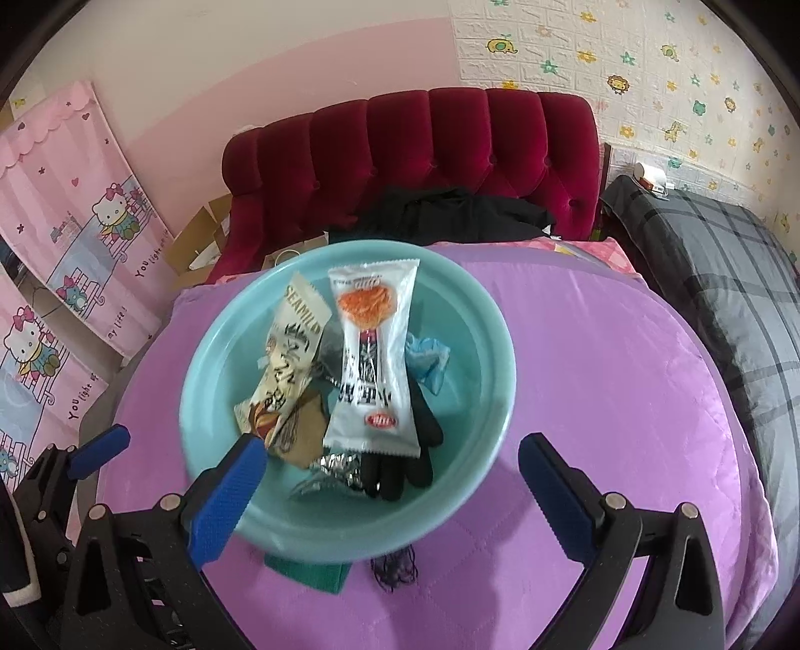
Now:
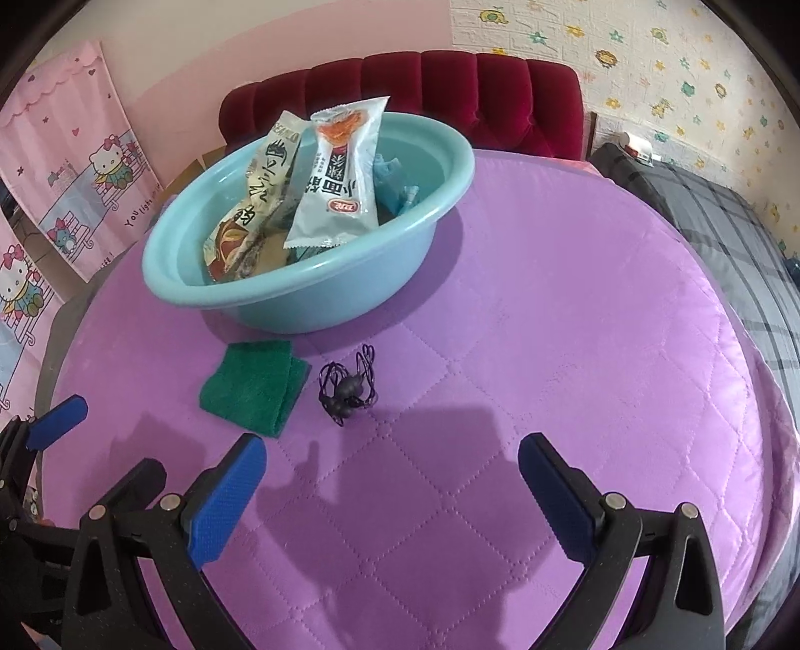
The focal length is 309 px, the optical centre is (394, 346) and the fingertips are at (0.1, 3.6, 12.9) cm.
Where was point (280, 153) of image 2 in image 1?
[301, 338]
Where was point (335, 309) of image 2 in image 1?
[380, 515]
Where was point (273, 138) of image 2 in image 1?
[290, 317]
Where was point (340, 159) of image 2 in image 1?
[370, 350]
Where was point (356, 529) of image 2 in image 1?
out of view
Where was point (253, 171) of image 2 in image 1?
[273, 347]
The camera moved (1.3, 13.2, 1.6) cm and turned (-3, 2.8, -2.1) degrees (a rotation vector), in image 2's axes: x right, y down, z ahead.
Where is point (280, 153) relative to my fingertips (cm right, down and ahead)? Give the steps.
Match in image 1: (301, 338)
Lens distortion: too large to triangulate
Depth: about 19.5 cm
Right of the camera: about -8.9 cm
Down from the camera: about -15.1 cm
From the fingertips = (right, down, depth) - fingertips = (-8.9, -15.1, 19.5) - (0.1, 3.6, 12.9) = (-9.0, -18.7, 6.6) cm
Between the fingers? no
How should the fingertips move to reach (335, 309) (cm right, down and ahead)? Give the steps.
Match in image 1: (380, 515)
Lens distortion: too large to triangulate
Depth: about 18.5 cm
Right of the camera = (x - centre x) * depth / focal length = (335 - 394) * 18.5 / 309 = -3.5 cm
Down from the camera = (y - centre y) * depth / focal length = (309 - 346) * 18.5 / 309 = -2.2 cm
From the fingertips = (right, down, depth) - fingertips = (-3.5, -2.2, 18.5) - (0.1, 3.6, 12.9) = (-3.6, -5.8, 5.6) cm
Between the fingers? no
